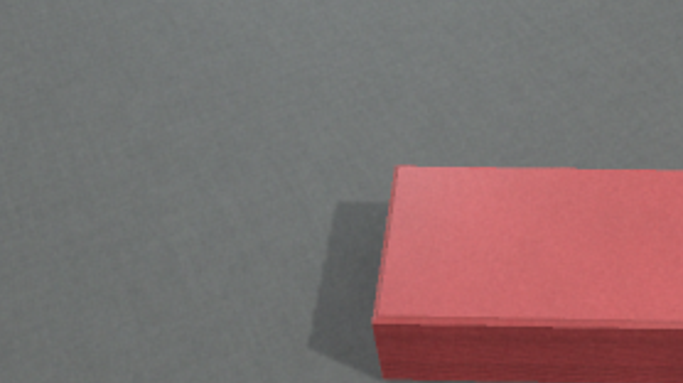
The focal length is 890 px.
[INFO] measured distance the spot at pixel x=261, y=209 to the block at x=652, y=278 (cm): 8.4
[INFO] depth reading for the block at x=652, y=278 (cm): 14.4
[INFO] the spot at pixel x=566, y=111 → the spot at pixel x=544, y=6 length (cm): 4.0
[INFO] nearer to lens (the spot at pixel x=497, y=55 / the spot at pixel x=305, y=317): spot at pixel x=305, y=317
